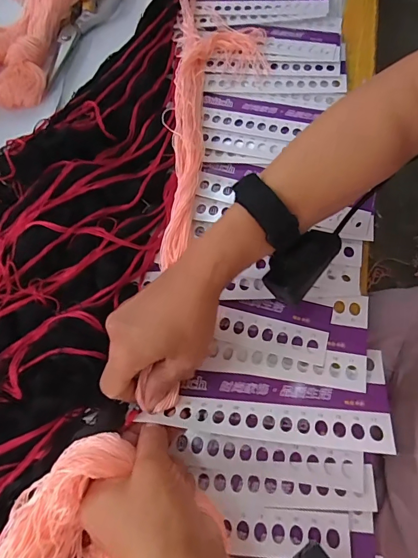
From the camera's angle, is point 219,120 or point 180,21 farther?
point 180,21

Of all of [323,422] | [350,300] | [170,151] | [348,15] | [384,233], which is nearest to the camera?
[323,422]

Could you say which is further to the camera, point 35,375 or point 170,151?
point 170,151

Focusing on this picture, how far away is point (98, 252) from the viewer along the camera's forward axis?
388 millimetres

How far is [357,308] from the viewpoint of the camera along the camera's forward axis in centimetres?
36.3

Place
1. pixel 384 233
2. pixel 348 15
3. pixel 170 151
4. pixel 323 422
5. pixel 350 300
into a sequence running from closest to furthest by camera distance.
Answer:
pixel 323 422
pixel 350 300
pixel 170 151
pixel 348 15
pixel 384 233

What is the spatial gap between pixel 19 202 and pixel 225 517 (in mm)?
336

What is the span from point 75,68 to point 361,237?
0.418 meters

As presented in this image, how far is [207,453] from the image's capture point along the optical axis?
34.7cm

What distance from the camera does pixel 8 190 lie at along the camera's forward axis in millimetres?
426

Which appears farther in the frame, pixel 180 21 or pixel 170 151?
pixel 180 21

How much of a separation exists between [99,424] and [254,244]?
19.1cm

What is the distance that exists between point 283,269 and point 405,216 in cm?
98.2

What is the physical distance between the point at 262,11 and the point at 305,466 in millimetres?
534

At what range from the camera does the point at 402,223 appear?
1.137 m

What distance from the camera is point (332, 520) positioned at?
31.9 centimetres

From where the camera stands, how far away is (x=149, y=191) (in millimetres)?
421

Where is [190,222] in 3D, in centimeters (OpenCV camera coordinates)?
(-1.7, -6.0, 39.9)

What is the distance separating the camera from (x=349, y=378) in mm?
337

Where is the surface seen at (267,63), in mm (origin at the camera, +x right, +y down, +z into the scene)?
(72, -267, 462)

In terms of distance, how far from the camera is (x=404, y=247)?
1.170 metres

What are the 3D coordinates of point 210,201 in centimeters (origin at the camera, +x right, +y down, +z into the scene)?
(0.3, -8.4, 41.5)

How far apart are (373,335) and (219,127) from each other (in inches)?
11.39
